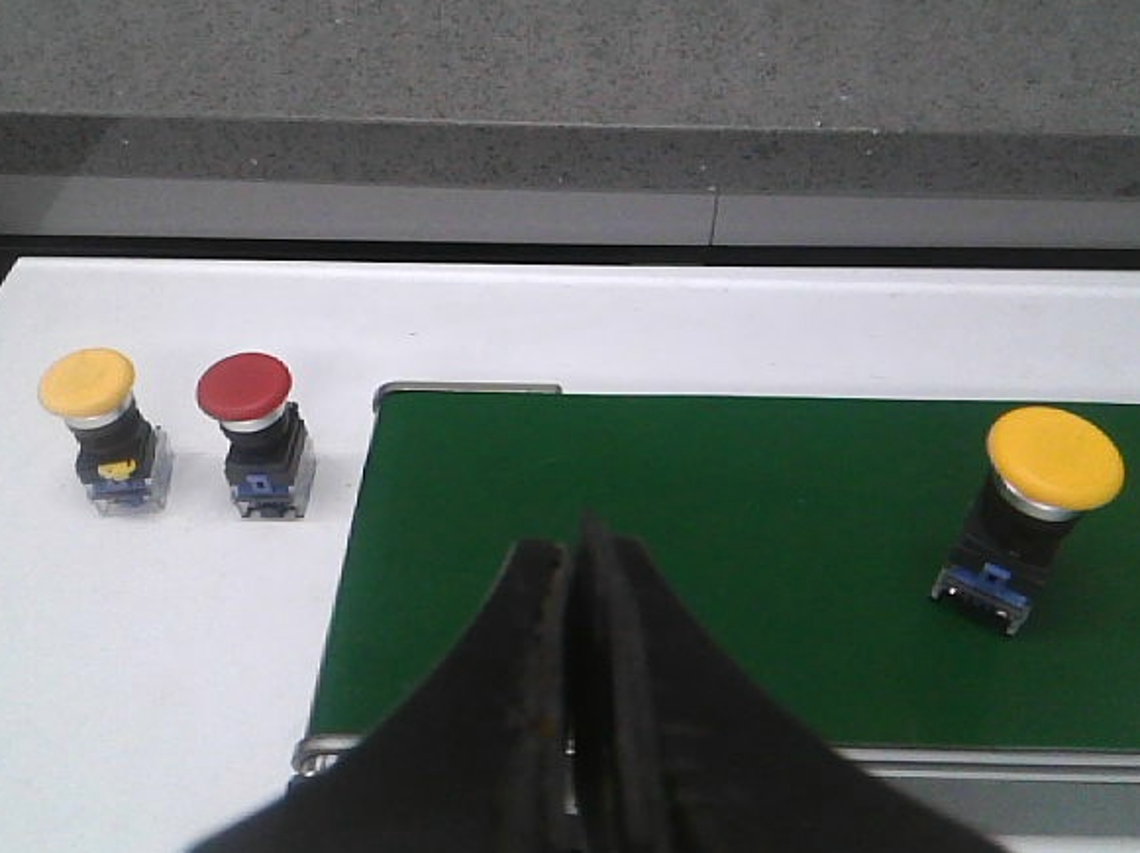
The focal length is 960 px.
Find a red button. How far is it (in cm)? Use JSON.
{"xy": [246, 385], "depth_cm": 40.3}
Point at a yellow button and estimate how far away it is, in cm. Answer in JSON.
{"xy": [1048, 451], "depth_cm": 29.7}
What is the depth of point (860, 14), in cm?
59.3
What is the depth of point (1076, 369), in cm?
51.1
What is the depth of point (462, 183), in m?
0.535
